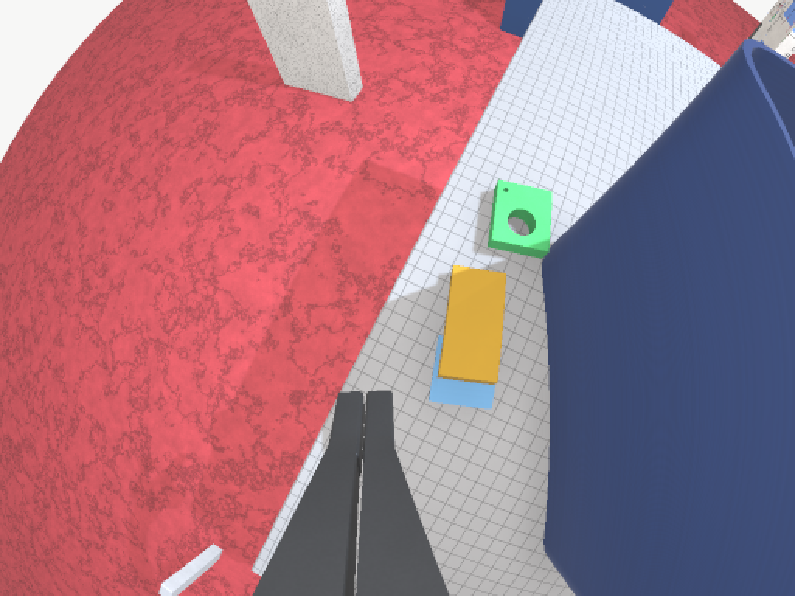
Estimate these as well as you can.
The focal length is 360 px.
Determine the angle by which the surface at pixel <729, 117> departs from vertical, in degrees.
0°.
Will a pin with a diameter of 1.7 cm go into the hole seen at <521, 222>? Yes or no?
Yes.
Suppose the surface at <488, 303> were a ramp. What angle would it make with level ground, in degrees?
10°.
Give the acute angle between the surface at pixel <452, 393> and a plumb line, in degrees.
90°.
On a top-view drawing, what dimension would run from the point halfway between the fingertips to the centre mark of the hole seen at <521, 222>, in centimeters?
18.3 cm.
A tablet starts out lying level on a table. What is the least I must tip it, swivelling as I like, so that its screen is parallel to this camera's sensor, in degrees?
11°.
